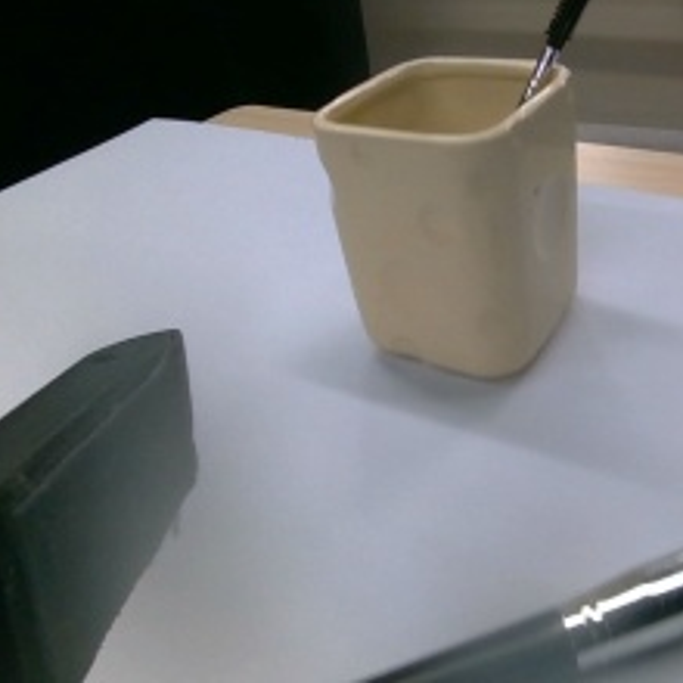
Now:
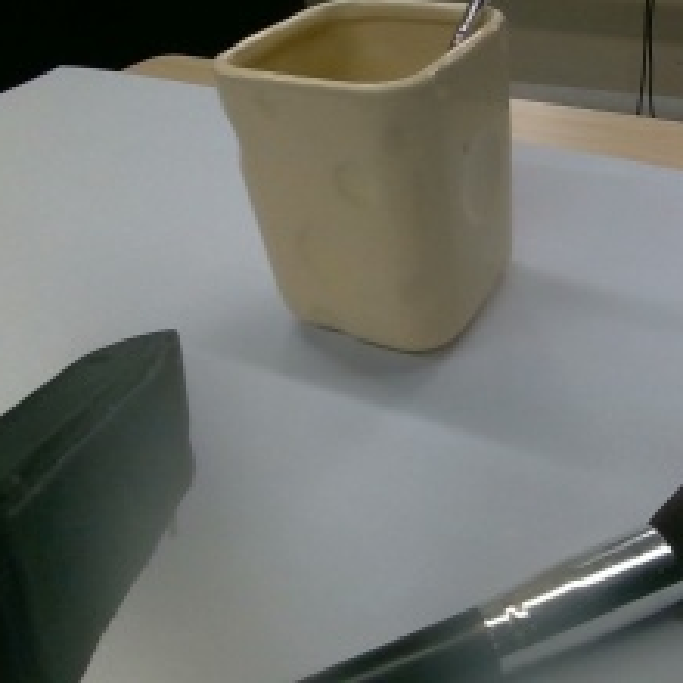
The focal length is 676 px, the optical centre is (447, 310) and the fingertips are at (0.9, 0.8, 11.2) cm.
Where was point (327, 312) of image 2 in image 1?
[407, 341]
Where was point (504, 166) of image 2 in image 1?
[571, 207]
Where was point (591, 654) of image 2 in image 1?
[663, 657]
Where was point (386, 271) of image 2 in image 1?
[464, 304]
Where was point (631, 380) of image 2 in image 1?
out of view
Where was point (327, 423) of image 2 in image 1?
[407, 443]
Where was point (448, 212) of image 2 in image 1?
[522, 250]
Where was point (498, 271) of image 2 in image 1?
[565, 304]
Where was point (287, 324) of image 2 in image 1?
[369, 353]
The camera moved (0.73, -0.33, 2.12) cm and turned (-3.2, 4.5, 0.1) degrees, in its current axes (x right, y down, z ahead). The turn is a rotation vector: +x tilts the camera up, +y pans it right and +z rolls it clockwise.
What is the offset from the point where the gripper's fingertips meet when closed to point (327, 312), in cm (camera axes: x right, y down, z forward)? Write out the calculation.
In image 1: (407, 341)
Lens distortion: small
Corrected for the turn = (407, 341) rotated by (3.2, -4.5, -0.1) degrees = (353, 303)
Parallax in x = 353 - 327 = 26 px
Pixels from centre = 353 - 447 = -94 px
Depth = (focal length × move right - pixels from centre × move ahead) / parallax = (676 × 0.73 - (-94) × 2.12) / 26 = (493.48 - (-199.28)) / 26 = 692.76 / 26 = 26.6 cm
Right of the camera = (x - centre x) × depth / focal length = (327 - 447) × 26.6 / 676 = -4.7 cm
Down from the camera = (y - centre y) × depth / focal length = (312 - 310) × 26.6 / 676 = 0.1 cm
Offset = (right, down, depth) - fingertips = (-4.7, 0.1, 26.6) - (0.9, 0.8, 11.2) = (-5.6, -0.7, 15.4) cm
If I closed now, would that point be between the fingertips? no
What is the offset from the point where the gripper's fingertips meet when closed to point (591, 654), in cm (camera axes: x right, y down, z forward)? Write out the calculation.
In image 1: (663, 657)
Lens distortion: small
Corrected for the turn = (663, 657) rotated by (3.2, -4.5, -0.1) degrees = (602, 604)
Parallax in y = 604 - 654 = -50 px
Pixels from centre = 604 - 310 = 294 px
Depth = (focal length × move down - pixels from centre × move ahead) / parallax = (676 × (-0.33) - 294 × 2.12) / (-50) = (-223.08 - 623.28) / (-50) = -846.36 / (-50) = 16.9 cm
Right of the camera = (x - centre x) × depth / focal length = (591 - 447) × 16.9 / 676 = 3.6 cm
Down from the camera = (y - centre y) × depth / focal length = (654 - 310) × 16.9 / 676 = 8.6 cm
Offset = (right, down, depth) - fingertips = (3.6, 8.6, 16.9) - (0.9, 0.8, 11.2) = (2.7, 7.8, 5.7) cm
If I closed now, would that point be between the fingertips? no
